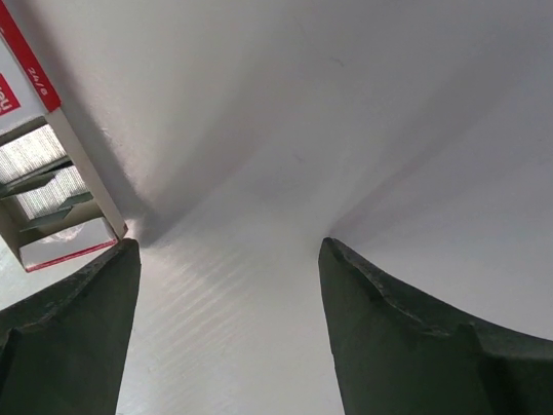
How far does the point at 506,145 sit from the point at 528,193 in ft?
0.06

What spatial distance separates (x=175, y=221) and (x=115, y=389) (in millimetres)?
54

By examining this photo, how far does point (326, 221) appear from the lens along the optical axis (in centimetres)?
14.7

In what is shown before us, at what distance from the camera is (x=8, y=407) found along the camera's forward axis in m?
0.06

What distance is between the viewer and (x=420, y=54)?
0.12 m

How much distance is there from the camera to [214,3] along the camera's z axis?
0.373ft

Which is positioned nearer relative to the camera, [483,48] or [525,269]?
[483,48]

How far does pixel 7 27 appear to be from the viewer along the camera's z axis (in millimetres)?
107

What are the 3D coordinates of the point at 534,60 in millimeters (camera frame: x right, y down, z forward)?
(69, -40, 125)

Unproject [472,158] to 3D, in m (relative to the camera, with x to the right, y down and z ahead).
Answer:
(0.059, -0.015, 0.138)

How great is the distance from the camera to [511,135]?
0.443 feet

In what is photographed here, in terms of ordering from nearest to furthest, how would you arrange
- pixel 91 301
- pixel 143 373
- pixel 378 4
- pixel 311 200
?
1. pixel 91 301
2. pixel 378 4
3. pixel 311 200
4. pixel 143 373

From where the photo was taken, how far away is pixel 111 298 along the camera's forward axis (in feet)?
0.36

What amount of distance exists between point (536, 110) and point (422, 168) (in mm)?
34

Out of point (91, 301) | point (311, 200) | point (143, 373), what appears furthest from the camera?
point (143, 373)

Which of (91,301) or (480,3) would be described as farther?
(480,3)

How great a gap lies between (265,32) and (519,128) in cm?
7.9

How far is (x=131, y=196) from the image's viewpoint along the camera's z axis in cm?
14.0

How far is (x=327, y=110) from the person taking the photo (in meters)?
0.13

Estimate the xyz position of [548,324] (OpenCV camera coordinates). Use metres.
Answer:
(0.099, 0.042, 0.171)

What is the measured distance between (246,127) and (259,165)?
0.01 metres

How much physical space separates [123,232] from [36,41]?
0.209ft
